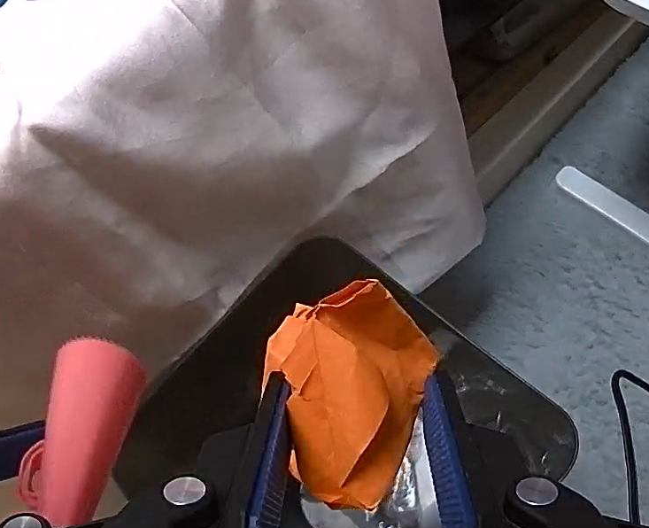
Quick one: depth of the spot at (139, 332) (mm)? around 286 millimetres
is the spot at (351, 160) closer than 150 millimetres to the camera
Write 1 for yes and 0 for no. 0
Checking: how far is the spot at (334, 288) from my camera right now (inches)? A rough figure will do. around 12 inches
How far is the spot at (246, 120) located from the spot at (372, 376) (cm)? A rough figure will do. around 18 centimetres
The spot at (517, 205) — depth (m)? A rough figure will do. around 0.55 metres
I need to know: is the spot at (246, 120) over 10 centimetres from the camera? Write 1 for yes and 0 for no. 1
